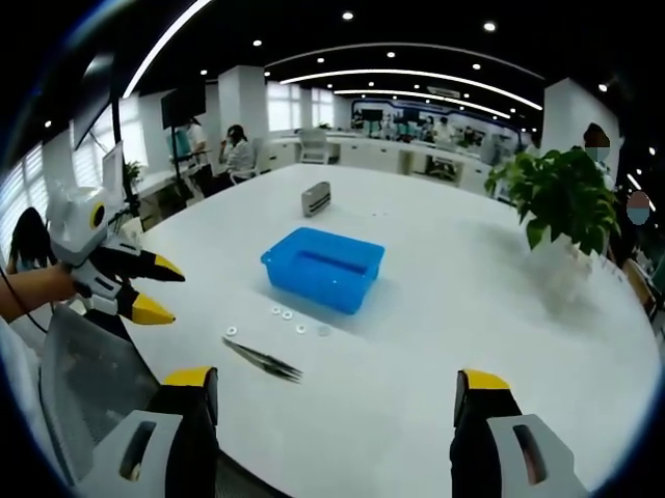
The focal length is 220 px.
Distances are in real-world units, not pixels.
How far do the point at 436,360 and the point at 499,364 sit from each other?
10.3 centimetres

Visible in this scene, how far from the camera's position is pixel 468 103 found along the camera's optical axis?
11.525 feet

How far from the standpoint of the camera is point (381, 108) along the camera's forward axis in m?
4.913

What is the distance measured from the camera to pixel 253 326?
288 mm

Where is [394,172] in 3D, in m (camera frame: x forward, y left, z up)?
(2.479, -0.731, 1.148)

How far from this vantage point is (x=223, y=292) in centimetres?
34.2

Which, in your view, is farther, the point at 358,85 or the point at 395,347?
the point at 358,85

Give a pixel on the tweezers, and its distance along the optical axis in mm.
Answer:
[262,360], 246 mm

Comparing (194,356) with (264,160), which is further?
(264,160)

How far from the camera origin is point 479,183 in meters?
1.992

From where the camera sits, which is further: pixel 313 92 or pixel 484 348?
pixel 313 92

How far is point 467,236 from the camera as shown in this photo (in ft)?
1.663

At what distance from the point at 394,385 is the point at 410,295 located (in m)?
0.159

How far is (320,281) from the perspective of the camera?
29.7 centimetres

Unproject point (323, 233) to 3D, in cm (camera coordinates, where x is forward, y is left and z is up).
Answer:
(39.3, 2.0, 5.7)

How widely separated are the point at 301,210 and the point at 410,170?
308.2cm

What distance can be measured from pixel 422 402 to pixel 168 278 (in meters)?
0.319

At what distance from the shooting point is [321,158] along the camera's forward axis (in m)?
2.850
